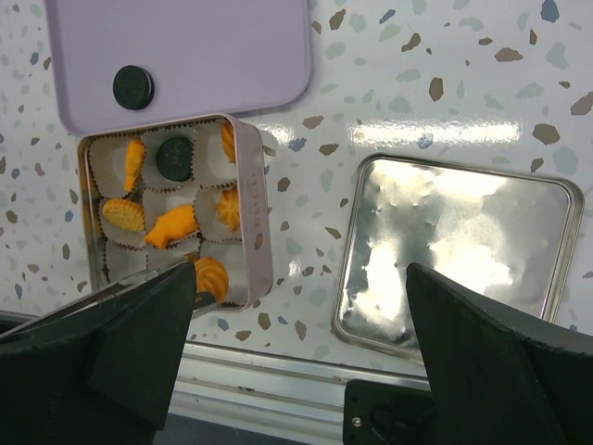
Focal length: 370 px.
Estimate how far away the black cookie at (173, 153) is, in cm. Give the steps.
True size: about 4.4 cm
Edge pixels: (172, 180), (175, 137)
Size in pixels = sqrt((175 - 172)^2 + (180 - 137)^2) = 43 px
Distance from the camera = focal length * true size / size in pixels = 370 * 4.4 / 43 = 37.9 cm
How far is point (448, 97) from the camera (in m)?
0.320
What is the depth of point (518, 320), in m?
0.086
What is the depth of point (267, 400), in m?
0.394
